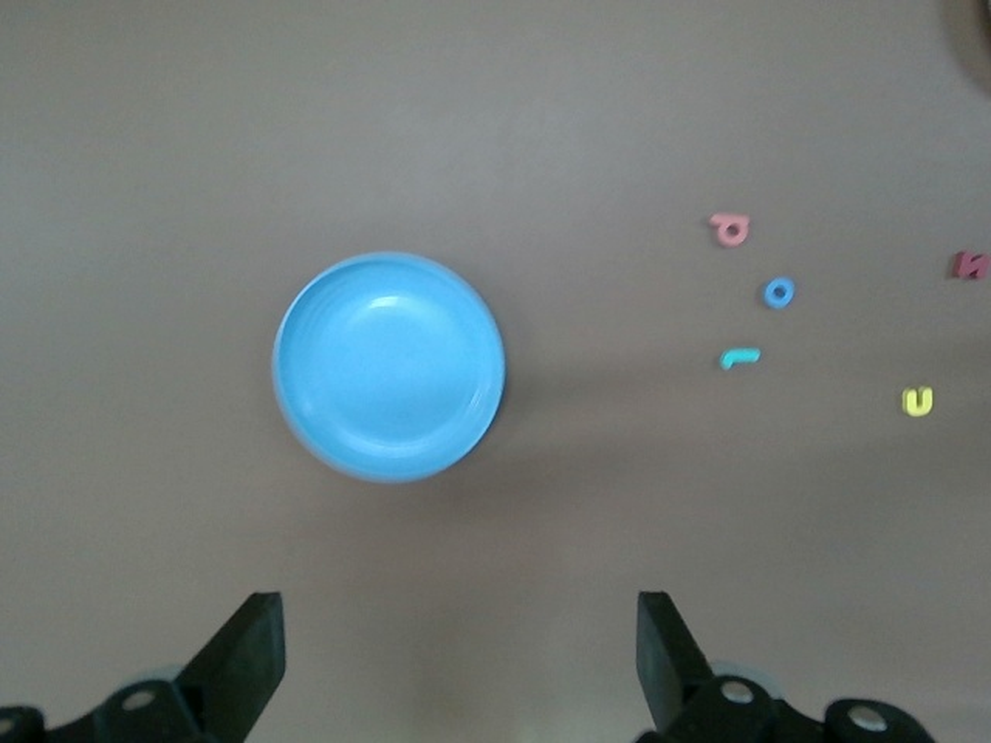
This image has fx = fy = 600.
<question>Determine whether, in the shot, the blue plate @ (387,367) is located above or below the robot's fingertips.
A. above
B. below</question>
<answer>A</answer>
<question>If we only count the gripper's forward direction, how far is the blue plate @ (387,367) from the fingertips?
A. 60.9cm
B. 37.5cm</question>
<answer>B</answer>
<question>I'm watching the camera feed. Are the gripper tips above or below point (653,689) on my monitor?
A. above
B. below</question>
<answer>A</answer>
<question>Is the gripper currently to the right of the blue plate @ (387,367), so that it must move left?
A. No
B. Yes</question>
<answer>B</answer>
